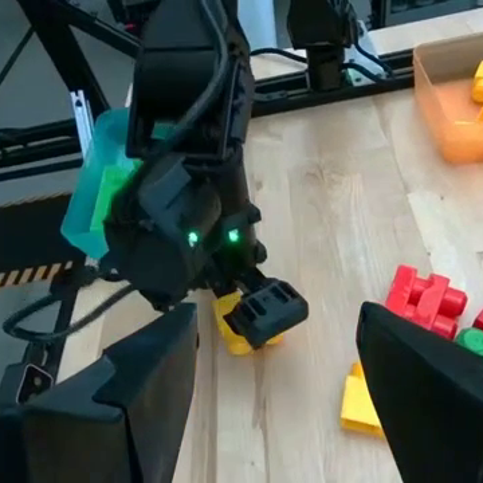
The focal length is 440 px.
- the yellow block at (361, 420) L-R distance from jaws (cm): right by 8.7
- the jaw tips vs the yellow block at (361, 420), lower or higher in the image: higher
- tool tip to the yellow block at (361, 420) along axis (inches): 7.3
